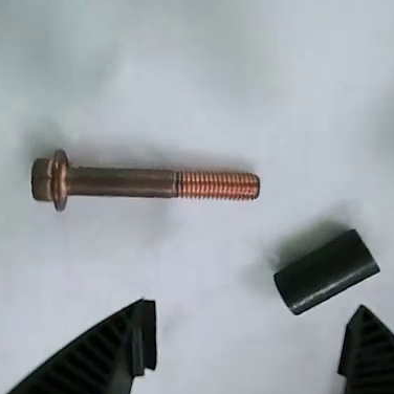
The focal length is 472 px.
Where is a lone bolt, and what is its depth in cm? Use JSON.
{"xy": [146, 185], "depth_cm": 15.5}
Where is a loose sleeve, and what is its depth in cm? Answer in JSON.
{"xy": [326, 271], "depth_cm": 16.5}
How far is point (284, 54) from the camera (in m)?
0.146
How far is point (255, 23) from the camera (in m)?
0.142
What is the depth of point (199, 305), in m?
0.191
